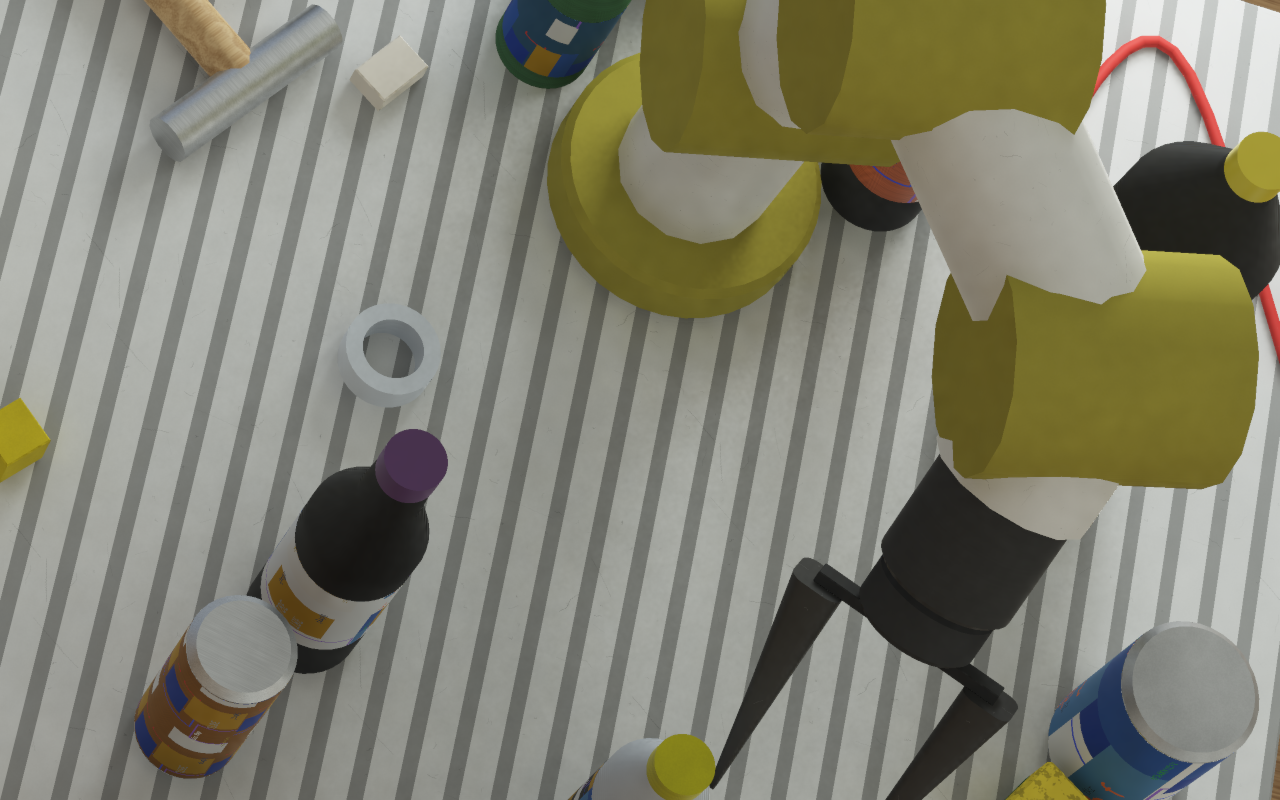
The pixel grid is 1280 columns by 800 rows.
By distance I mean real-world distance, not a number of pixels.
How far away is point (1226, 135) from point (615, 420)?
16.02 inches

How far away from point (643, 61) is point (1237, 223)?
1.024 feet

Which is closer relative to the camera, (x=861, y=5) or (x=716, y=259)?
(x=861, y=5)

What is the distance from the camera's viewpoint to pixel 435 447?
2.19 metres

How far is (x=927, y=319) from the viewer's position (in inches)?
100.67

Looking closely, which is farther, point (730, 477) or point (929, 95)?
point (730, 477)

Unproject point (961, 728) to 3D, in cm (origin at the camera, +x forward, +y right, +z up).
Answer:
(227.0, 15.2, -15.5)

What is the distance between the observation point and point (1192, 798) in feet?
8.21

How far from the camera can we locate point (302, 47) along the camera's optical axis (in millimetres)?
2478

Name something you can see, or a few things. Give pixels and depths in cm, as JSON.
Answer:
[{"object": "can", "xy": [215, 686], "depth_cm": 222.8}]

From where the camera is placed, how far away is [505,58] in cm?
253.3

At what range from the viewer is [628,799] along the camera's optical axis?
2276mm

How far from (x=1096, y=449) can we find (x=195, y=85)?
1.852 feet

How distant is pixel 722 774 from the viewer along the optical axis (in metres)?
2.32

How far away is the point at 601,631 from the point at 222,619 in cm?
26.6

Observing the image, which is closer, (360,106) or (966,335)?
(966,335)

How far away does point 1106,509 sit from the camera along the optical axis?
2548 millimetres

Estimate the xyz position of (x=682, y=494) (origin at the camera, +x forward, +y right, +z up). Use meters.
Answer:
(2.479, 0.022, -0.049)
